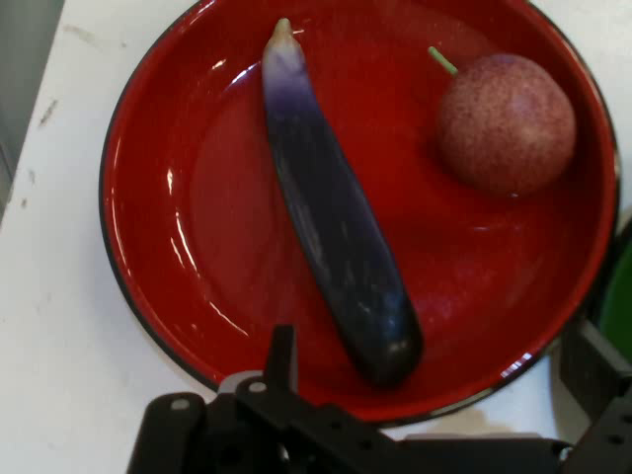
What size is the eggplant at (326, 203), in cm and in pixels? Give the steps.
Actual span ≈ 17.8 cm
Opposite edges: (263, 58), (403, 380)
Apparent span = sqrt((403 - 263)^2 + (380 - 58)^2) = 351 px
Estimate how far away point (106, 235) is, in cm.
28.4
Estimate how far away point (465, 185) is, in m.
0.31
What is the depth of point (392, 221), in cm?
30.5
